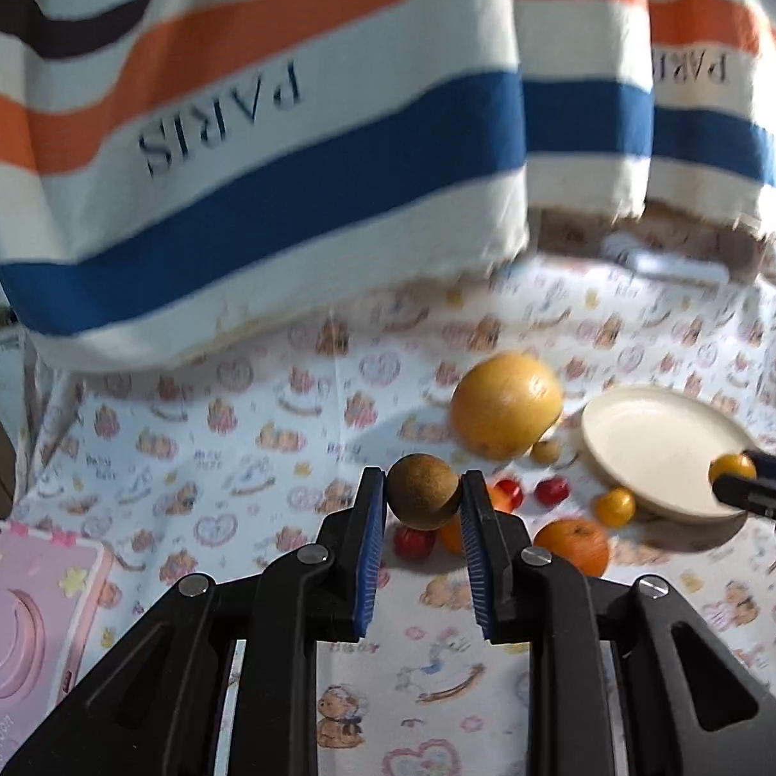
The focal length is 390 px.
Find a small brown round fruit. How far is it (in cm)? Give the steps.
Pixel: (421, 487)
Edge pixels: (423, 454), (423, 530)
Size in pixels = 530 - 454 = 76 px
Real size ~ 2.4 cm
Distance = focal length * real size / size in pixels = 390 * 2.4 / 76 = 12.3 cm
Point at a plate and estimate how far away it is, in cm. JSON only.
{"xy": [657, 441], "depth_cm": 32.6}
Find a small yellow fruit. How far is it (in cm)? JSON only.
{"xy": [617, 505], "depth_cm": 24.2}
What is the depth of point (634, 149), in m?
0.227
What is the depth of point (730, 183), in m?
0.255
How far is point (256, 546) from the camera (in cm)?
24.1
